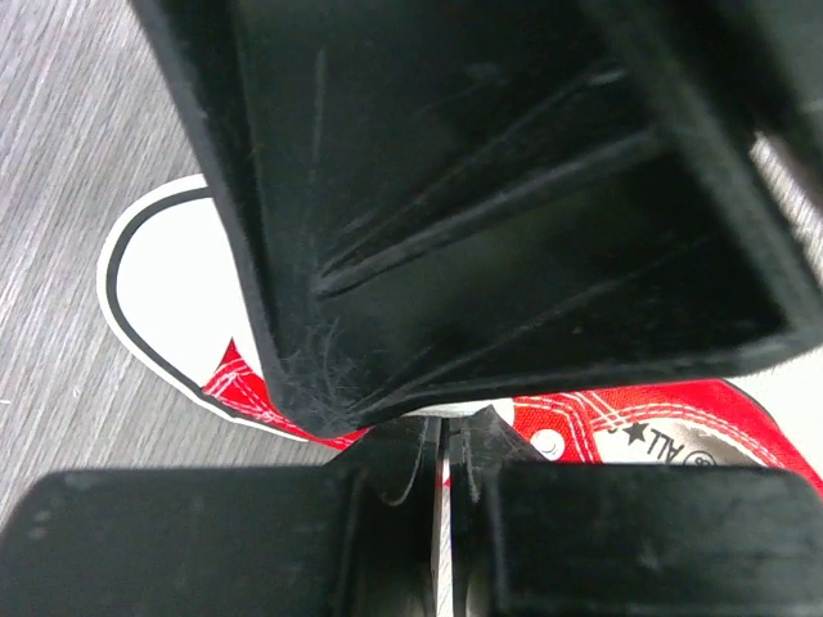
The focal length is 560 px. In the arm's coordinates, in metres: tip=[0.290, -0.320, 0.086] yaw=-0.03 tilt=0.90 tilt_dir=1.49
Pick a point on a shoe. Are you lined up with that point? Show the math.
Shoe: pixel (693, 423)
Spot straight below the gripper: (433, 361)
Error right in the image ≈ 0.075 m
Error up in the image ≈ -0.015 m
Image right, in the arm's axes = (cos(yaw), sin(yaw)) = (cos(-0.03), sin(-0.03)) = (1.000, -0.030)
Image up, in the arm's axes = (-sin(yaw), cos(yaw)) = (0.030, 1.000)
Move = error right * image right + error up * image up = 0.075 * (1.000, -0.030) + (-0.015) * (0.030, 1.000) = (0.075, -0.017) m
Target = tip + move = (0.290, -0.320) + (0.075, -0.017) = (0.365, -0.337) m
Distance to move = sqrt(0.075^2 + (-0.017)^2) = 0.077 m
Lined up (within 0.02 m)? 0.077 >= 0.02, so no
